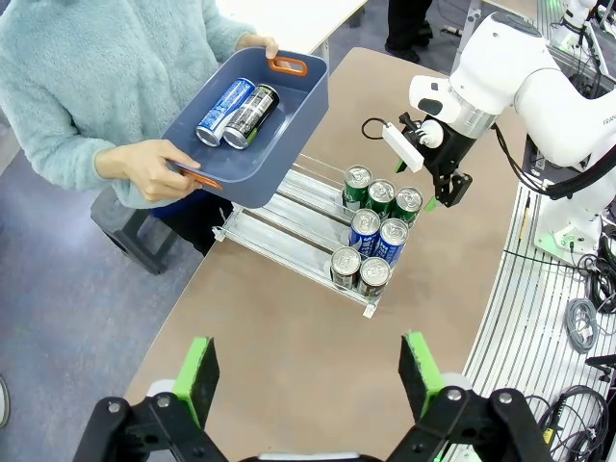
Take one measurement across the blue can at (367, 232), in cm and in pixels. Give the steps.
Real size ~ 4.9 cm
Edges: (350, 230), (378, 234)
Apparent size = sqrt((378 - 350)**2 + (234 - 230)**2) = 28 px
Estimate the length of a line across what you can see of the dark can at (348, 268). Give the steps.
Real size ~ 4.7 cm
Edges: (331, 268), (359, 268)
Apparent size = 359 - 331 = 28 px
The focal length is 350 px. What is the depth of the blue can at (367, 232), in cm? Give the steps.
Depth = focal length * real size / apparent size = 350 * 4.9 / 28 = 61.3 cm
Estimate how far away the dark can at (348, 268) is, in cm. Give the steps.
Depth = focal length * real size / apparent size = 350 * 4.7 / 28 = 58.8 cm
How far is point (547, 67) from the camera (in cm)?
32.1
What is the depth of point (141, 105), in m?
0.56
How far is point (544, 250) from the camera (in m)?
0.82
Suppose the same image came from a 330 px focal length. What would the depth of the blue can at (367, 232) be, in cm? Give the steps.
Depth = focal length * real size / apparent size = 330 * 4.9 / 28 = 57.8 cm
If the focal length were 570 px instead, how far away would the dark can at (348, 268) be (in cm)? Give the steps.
Depth = focal length * real size / apparent size = 570 * 4.7 / 28 = 95.7 cm
